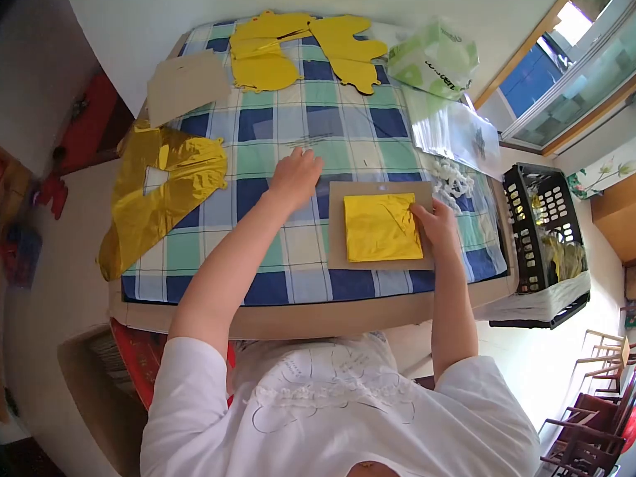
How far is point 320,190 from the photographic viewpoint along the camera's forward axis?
0.470 meters

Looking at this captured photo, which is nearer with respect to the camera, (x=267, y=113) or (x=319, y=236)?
(x=319, y=236)

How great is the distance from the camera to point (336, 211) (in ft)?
1.501

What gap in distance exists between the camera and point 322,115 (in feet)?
1.676

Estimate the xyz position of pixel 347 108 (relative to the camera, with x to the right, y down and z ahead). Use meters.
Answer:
(0.064, -0.294, 0.522)

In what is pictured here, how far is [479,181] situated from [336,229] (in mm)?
391

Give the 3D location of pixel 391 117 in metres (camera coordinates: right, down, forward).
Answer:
(0.167, -0.277, 0.521)

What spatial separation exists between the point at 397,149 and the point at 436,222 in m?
0.202

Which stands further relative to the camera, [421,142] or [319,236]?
[421,142]

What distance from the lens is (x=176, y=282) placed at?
0.398m

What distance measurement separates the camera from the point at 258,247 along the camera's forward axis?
1.144 ft

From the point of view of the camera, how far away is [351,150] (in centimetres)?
49.4

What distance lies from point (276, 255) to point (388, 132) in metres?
0.353

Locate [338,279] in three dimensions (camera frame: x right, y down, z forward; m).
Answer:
(0.034, 0.070, 0.426)

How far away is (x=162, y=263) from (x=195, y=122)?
0.314 metres

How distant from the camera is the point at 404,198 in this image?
45.0 cm

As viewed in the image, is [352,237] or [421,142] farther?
[421,142]

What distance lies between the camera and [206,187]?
0.440 metres

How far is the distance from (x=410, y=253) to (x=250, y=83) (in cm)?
52.1

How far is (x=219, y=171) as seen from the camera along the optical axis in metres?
0.449

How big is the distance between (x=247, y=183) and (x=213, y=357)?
32.1cm
